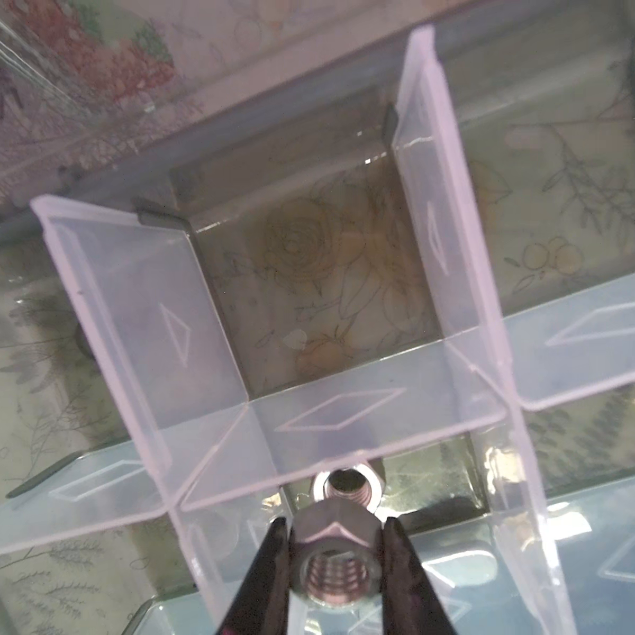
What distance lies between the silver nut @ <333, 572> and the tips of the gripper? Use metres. 0.010 metres
